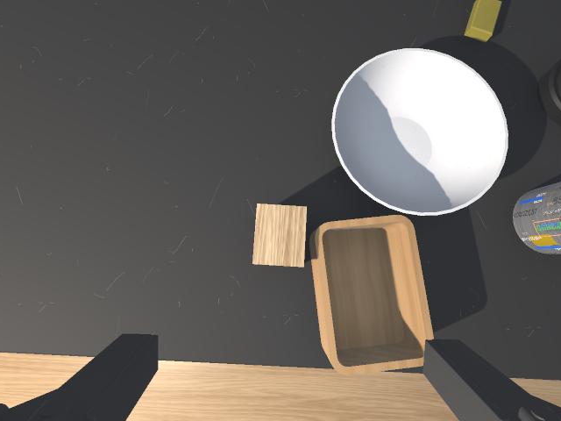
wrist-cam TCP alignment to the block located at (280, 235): Left 0.1 inches and up 0.3 inches.
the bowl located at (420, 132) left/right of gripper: Right.
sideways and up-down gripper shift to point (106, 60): Left 8.4 inches and up 8.0 inches.
